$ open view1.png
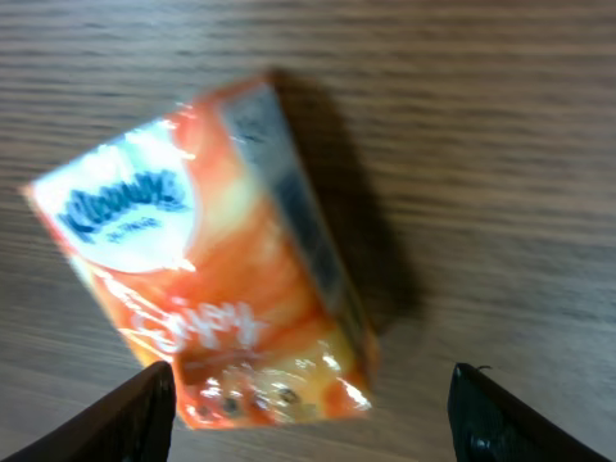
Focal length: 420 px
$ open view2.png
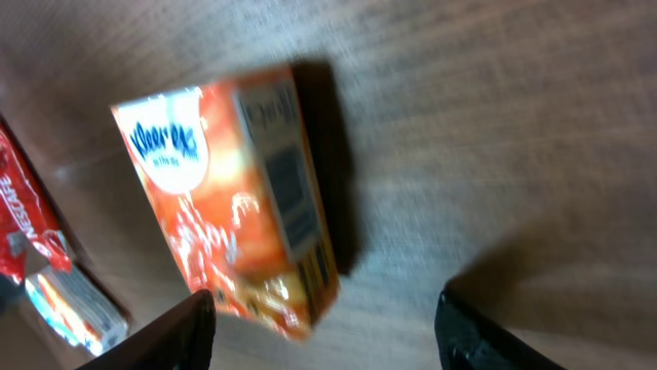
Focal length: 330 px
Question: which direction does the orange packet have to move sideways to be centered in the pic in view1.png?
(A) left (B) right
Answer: B

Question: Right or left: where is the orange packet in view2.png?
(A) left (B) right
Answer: A

